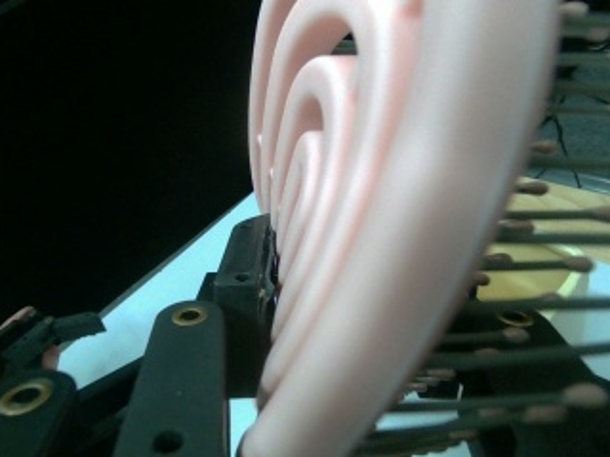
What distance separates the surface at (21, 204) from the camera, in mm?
The camera is 940 millimeters from the surface at (21, 204).
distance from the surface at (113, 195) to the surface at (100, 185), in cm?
4.2 centimeters
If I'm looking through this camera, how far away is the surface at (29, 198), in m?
It's roughly 0.946 meters from the lens.
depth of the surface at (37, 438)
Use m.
Looks like 0.049 meters.
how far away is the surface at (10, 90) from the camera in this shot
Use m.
It's 0.874 meters away.
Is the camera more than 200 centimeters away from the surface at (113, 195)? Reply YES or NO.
NO.
